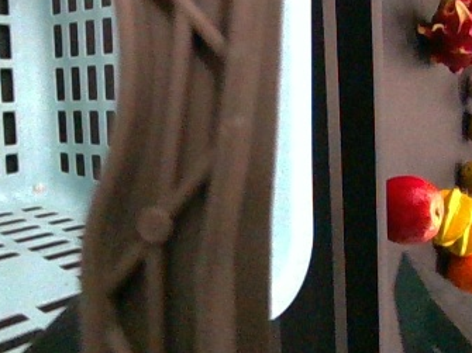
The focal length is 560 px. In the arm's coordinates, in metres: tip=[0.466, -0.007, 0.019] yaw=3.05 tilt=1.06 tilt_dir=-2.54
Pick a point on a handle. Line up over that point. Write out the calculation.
Handle: pixel (169, 168)
Where the gripper would land: left of the image
Error right in the image ≈ -0.039 m, after correcting for the viewing angle (in raw pixels, the point is right of the landing spot)
Error up in the image ≈ 0.014 m
Image right, in the arm's axes = (cos(yaw), sin(yaw)) = (cos(3.05), sin(3.05)) = (-0.996, 0.091)
Image up, in the arm's axes = (-sin(yaw), cos(yaw)) = (-0.091, -0.996)
Move = error right × image right + error up × image up = -0.039 × (-0.996, 0.091) + 0.014 × (-0.091, -0.996) = (0.038, -0.017) m
New position = tip + move = (0.466, -0.007) + (0.038, -0.017) = (0.504, -0.024) m
Distance to move = √(0.038² + (-0.017)²) = 0.042 m
Lined up before moving (within 0.02 m)? 0.042 ≥ 0.02, so no
